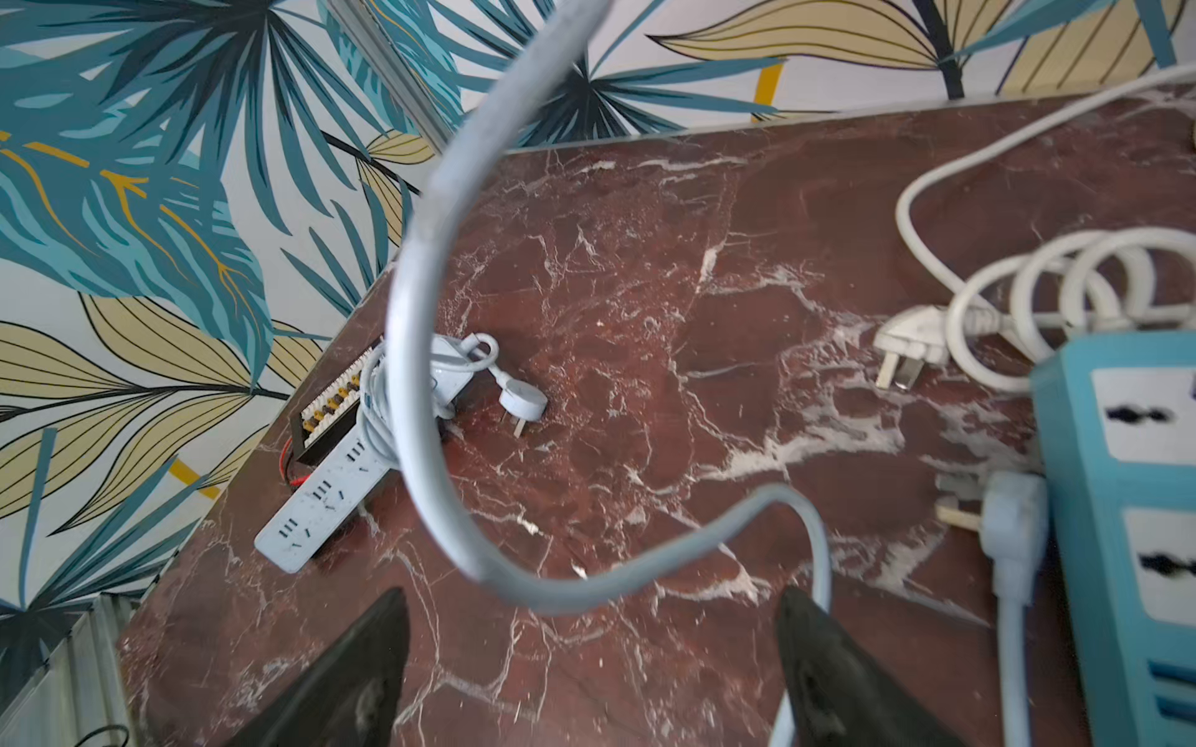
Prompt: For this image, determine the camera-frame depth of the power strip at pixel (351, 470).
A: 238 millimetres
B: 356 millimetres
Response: B

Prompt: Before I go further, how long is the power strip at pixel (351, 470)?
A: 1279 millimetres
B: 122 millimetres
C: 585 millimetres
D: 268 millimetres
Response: B

